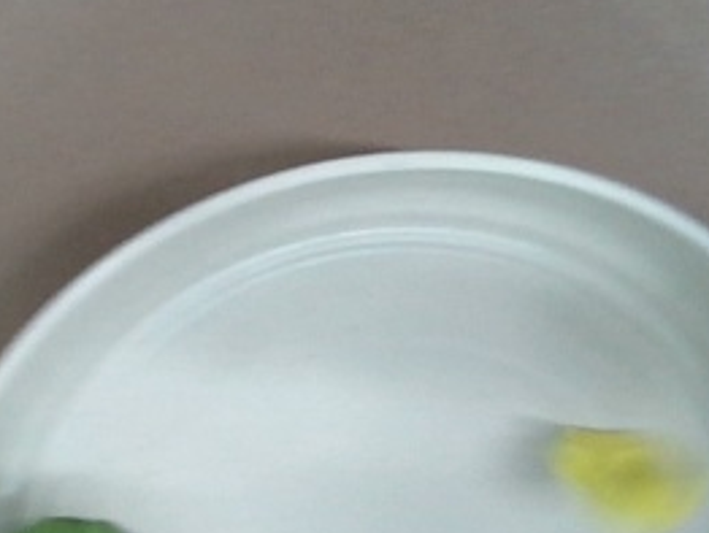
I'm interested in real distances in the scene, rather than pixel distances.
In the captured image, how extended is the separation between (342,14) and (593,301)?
0.245 feet

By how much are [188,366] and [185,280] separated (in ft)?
0.07

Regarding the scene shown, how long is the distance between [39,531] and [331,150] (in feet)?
0.32

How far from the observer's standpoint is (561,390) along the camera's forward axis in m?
0.22

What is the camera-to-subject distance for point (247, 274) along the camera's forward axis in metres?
0.20

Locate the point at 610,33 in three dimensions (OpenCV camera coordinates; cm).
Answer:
(4.9, -4.5, 21.3)

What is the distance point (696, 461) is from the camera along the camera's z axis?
0.22m

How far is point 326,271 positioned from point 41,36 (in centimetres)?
7.0

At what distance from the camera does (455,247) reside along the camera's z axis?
0.21m

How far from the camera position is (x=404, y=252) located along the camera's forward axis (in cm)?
20.7

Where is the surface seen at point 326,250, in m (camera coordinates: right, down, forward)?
(-0.006, -0.003, 0.205)

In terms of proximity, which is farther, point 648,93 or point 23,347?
point 648,93

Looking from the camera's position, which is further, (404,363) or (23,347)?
(404,363)

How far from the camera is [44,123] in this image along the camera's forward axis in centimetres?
20.3

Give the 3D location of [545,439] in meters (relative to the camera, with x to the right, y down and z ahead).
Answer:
(0.040, 0.037, 0.223)

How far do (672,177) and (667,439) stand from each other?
0.05 meters

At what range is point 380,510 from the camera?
0.22 m

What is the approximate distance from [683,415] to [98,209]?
127 mm

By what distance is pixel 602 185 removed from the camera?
195 mm

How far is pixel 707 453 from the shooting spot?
223mm

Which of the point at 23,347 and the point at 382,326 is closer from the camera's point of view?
the point at 23,347
